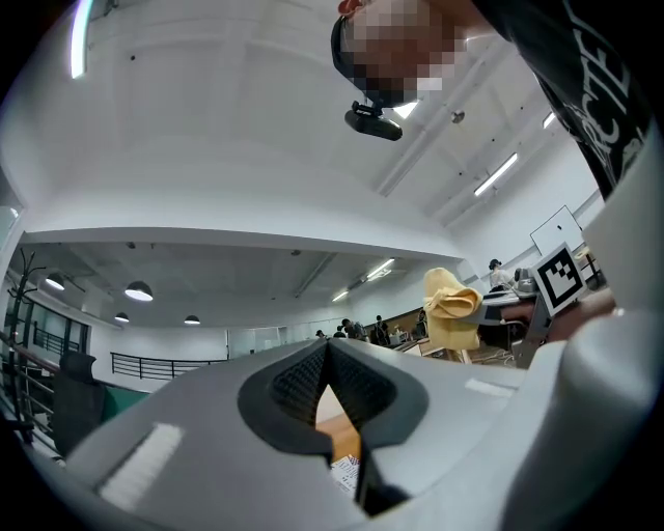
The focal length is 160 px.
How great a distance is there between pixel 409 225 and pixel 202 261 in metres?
4.405

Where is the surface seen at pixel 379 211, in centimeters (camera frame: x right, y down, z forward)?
(73.7, -85.3, 234.5)

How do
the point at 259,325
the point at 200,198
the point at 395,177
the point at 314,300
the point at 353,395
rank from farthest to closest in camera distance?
the point at 314,300, the point at 259,325, the point at 395,177, the point at 200,198, the point at 353,395

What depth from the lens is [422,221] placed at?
122.33 inches

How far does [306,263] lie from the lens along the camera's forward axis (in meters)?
4.065

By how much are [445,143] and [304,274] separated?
451.2 centimetres

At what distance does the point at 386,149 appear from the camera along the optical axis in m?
2.244

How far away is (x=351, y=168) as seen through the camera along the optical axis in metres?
2.453

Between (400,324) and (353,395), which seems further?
(400,324)

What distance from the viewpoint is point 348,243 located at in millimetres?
1657

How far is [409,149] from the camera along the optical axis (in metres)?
2.199

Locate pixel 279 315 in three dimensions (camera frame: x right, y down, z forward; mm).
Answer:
(-1826, 1765, 5106)

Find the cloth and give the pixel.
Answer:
[451, 308]

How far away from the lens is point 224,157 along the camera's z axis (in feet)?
4.668

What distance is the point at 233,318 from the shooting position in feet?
14.342

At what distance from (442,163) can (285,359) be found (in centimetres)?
385.4

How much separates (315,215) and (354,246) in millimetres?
543

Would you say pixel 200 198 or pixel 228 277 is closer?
pixel 200 198
